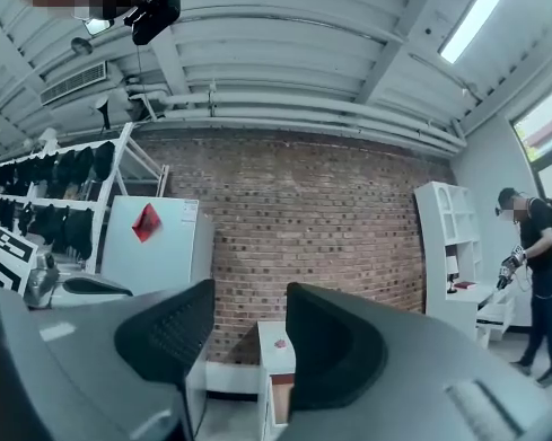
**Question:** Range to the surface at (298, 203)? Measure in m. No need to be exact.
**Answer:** 1.5

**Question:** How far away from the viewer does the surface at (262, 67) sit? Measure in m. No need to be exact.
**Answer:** 1.2

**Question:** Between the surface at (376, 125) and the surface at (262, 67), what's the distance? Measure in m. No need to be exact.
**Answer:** 1.3

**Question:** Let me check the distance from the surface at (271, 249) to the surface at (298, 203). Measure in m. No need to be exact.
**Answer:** 0.5

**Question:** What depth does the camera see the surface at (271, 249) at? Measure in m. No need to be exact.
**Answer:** 1.4

